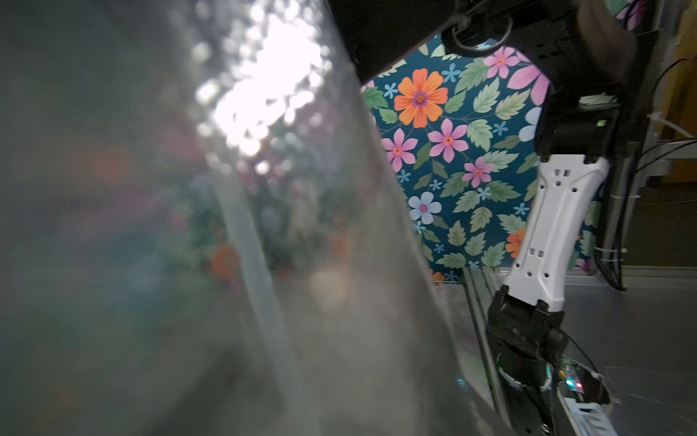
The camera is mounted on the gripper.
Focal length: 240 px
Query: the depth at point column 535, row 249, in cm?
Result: 32 centimeters
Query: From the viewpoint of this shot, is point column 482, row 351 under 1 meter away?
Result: Yes
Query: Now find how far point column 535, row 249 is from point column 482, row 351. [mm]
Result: 253 millimeters
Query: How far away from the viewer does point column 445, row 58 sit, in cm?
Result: 52 centimeters
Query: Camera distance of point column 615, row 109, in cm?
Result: 26 centimeters
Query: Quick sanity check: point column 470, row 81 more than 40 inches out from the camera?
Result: No
